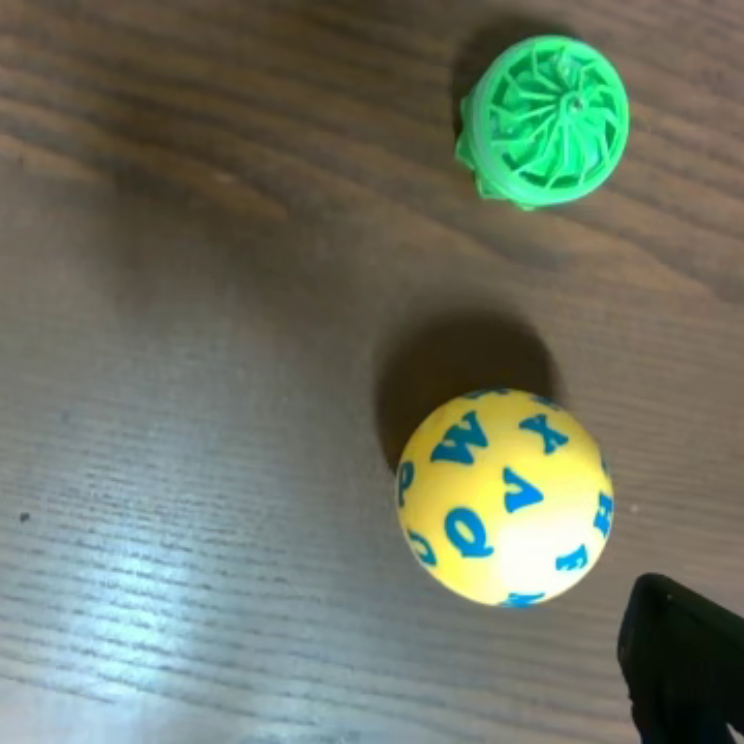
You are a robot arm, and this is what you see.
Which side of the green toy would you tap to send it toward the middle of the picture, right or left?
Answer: right
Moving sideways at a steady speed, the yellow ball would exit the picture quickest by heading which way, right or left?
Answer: right
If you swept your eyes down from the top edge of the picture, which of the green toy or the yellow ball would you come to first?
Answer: the green toy
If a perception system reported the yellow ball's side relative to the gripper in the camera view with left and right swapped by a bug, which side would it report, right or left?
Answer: left
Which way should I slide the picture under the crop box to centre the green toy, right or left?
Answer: left
